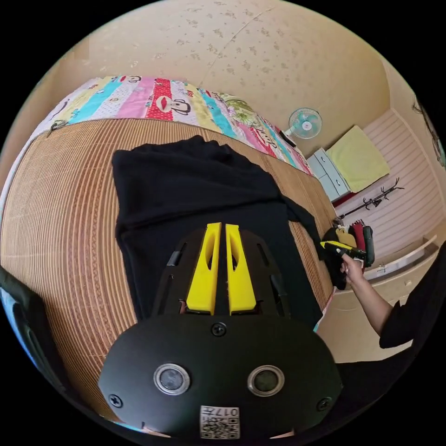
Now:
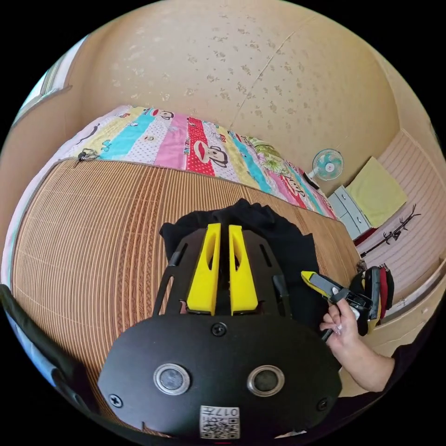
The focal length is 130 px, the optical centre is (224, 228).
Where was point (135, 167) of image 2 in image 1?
[98, 122]
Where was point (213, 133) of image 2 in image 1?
[180, 89]
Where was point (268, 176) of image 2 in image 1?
[236, 126]
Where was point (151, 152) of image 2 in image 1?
[114, 109]
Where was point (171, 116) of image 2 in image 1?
[138, 80]
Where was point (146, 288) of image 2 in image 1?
[95, 208]
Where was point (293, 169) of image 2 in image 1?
[268, 125]
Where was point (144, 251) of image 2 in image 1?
[97, 179]
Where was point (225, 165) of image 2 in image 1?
[187, 113]
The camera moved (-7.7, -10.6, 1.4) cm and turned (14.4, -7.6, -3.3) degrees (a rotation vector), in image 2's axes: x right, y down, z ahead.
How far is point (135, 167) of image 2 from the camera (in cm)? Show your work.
Match in image 1: (98, 122)
Lens distortion: too large to triangulate
Depth ≈ 31.3 cm
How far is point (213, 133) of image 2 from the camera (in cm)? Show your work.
Match in image 1: (180, 89)
Lens distortion: too large to triangulate
Depth ≈ 73.0 cm
